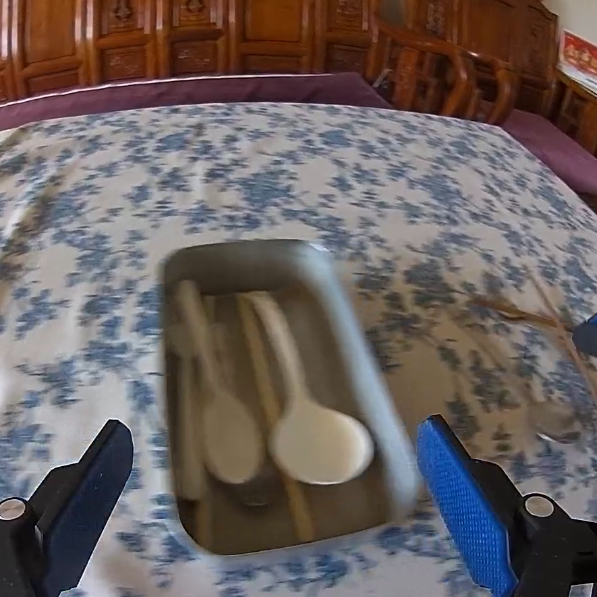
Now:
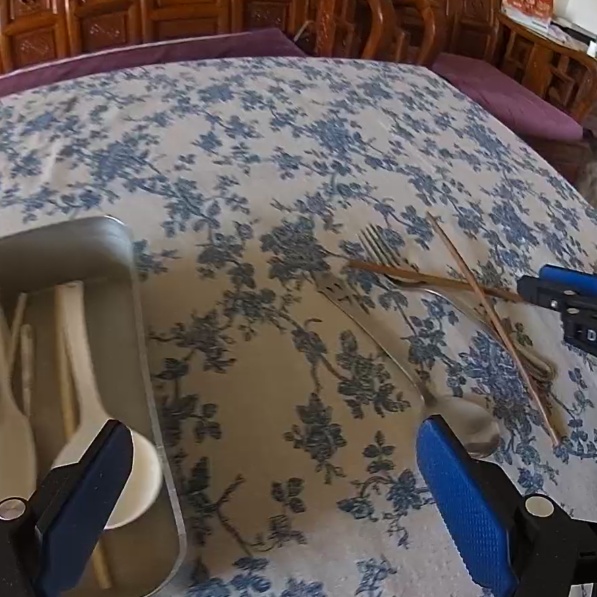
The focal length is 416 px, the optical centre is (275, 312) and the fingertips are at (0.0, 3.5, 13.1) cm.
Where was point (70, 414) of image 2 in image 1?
[272, 403]
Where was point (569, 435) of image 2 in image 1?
out of view
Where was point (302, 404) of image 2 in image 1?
[449, 400]
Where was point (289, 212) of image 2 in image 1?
[419, 254]
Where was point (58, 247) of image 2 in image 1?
[254, 261]
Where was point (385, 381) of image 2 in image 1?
[502, 387]
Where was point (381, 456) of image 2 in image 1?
[502, 440]
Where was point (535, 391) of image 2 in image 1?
out of view
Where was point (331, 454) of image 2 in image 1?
[471, 436]
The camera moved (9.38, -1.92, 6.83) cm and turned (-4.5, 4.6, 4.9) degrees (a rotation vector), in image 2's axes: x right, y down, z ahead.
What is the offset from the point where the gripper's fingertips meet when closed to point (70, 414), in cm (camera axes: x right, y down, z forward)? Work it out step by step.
In image 1: (272, 403)
Lens distortion: too large to triangulate
Depth by eye ≈ 20.6 cm
Right of the camera ≈ -11.4 cm
Down from the camera ≈ 5.7 cm
From the fingertips = (right, down, depth) - fingertips = (-11.4, 5.7, 20.6) - (0.0, 3.5, 13.1) = (-11.4, 2.2, 7.5) cm
Would closing now pinch that exact spot? no
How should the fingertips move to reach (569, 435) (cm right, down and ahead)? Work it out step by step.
In image 1: out of view, so can't triangulate
Depth by eye ≈ 22.0 cm
Right of the camera ≈ 19.8 cm
Down from the camera ≈ 8.3 cm
From the fingertips = (right, down, depth) - fingertips = (19.8, 8.3, 22.0) - (0.0, 3.5, 13.1) = (19.8, 4.8, 8.9) cm
Would closing now pinch that exact spot? no
